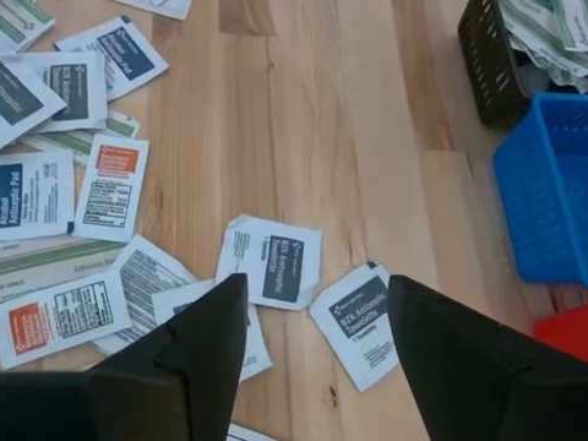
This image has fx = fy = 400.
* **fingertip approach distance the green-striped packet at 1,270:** 0.083 m.
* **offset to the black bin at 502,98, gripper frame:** Right 0.131 m, up 0.040 m and forward 0.169 m.
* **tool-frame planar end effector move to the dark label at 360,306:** Right 0.035 m and down 0.070 m.
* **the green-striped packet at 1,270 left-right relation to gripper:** Left.
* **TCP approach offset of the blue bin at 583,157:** 0.190 m.
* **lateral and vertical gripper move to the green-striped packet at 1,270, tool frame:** Left 0.152 m and down 0.038 m.
